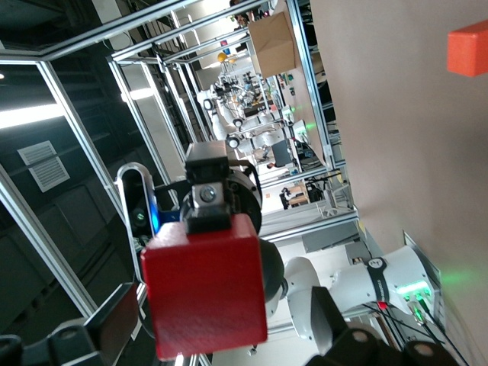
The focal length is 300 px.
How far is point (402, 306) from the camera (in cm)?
82.9
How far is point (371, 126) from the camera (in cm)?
91.6
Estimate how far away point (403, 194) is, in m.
0.815
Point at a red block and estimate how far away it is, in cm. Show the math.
Position in the image: (202, 277)
Opposite edges: (197, 234), (215, 350)
Size in the image = √((215 − 197)² + (350 − 234)²) = 117 px
Real size ≈ 6.3 cm
Depth = focal length × real size ÷ size in the image = 300 × 6.3 ÷ 117 = 16.2 cm
